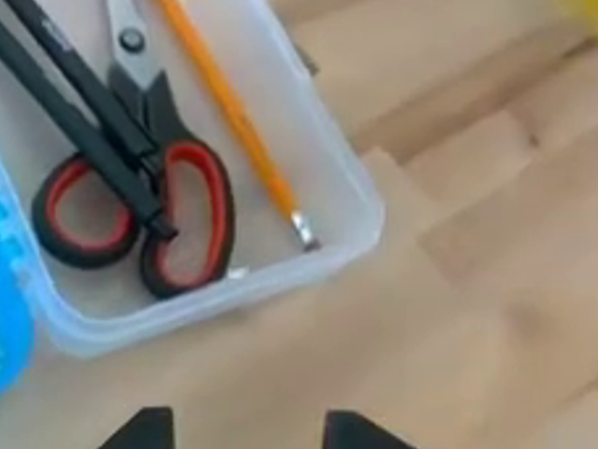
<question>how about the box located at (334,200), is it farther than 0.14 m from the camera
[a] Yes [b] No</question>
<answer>[a]</answer>
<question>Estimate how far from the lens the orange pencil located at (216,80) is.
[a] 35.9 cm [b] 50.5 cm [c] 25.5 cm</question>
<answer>[a]</answer>
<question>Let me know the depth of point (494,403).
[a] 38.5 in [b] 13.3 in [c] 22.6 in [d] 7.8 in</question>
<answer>[b]</answer>
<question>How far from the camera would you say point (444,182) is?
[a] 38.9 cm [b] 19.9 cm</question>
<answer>[a]</answer>
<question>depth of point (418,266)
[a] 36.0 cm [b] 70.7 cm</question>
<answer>[a]</answer>
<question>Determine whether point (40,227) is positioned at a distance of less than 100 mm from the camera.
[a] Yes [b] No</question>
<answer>[b]</answer>
